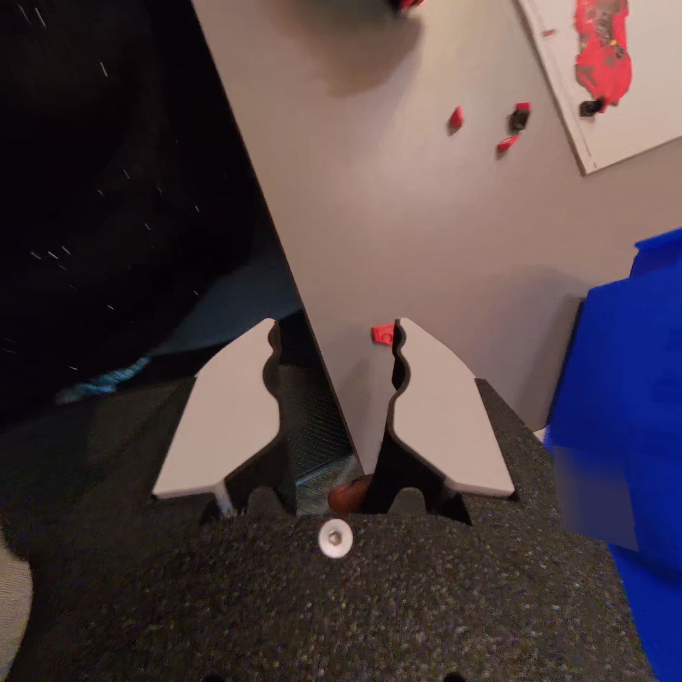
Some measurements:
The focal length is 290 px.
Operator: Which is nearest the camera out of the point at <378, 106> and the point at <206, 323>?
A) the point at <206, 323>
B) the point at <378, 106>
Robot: B) the point at <378, 106>
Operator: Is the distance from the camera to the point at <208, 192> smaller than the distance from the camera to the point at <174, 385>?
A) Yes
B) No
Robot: B) No
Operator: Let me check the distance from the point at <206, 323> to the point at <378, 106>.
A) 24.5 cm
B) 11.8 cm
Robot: A) 24.5 cm
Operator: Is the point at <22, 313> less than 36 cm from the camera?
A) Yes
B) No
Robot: A) Yes
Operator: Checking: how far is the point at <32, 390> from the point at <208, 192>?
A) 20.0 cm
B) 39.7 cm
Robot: A) 20.0 cm
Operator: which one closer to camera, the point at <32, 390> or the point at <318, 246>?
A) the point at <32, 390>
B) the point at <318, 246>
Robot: B) the point at <318, 246>
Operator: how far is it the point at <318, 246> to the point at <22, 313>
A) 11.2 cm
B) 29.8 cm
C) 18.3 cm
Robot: C) 18.3 cm
